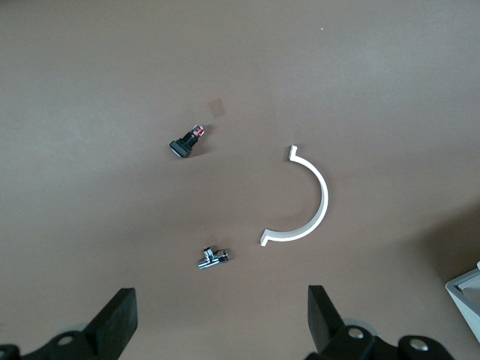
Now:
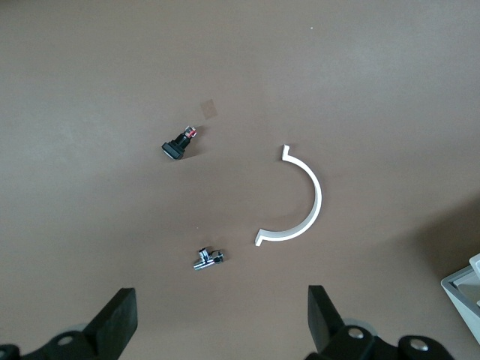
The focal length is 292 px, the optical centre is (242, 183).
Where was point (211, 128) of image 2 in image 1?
[218, 127]
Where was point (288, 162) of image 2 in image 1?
[295, 162]
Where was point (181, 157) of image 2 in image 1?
[189, 155]
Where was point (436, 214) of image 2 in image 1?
[442, 217]
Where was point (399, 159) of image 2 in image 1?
[406, 161]
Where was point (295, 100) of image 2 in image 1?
[304, 101]
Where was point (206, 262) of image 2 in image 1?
[211, 262]
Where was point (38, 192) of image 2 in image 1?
[43, 188]
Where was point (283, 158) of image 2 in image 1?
[291, 158]
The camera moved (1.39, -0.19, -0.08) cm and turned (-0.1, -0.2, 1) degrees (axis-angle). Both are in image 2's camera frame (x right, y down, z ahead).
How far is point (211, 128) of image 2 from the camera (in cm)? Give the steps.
Same point in image 1: (218, 127)
Lens distortion: small
Without the rotation = (218, 127) rotated by (0.1, 0.2, -1) degrees = (218, 127)
Shift in x = 218 - 211 = 7 px, too small to triangulate
Depth ≈ 51.2 cm
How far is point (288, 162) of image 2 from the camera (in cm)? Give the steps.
Same point in image 1: (295, 162)
Lens distortion: small
Without the rotation = (295, 162) rotated by (0.1, 0.2, -1) degrees = (296, 161)
Shift in x = 296 - 288 = 8 px, too small to triangulate
Depth ≈ 51.8 cm
